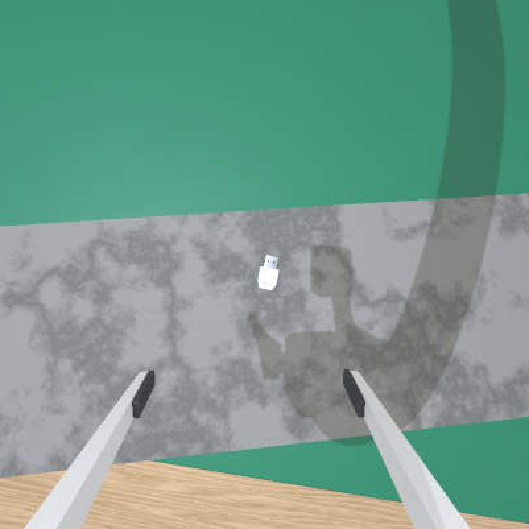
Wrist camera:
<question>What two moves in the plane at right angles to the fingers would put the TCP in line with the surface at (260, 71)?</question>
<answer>1.0 centimetres to the right / 18.7 centimetres up</answer>
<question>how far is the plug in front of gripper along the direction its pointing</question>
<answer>roughly 18.6 centimetres</answer>
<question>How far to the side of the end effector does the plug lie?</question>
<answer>1.7 centimetres to the right</answer>
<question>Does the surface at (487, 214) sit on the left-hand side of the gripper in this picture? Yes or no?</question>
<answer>no</answer>
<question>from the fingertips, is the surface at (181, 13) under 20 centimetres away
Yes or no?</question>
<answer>no</answer>
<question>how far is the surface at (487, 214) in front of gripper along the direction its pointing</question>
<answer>roughly 22.8 centimetres</answer>
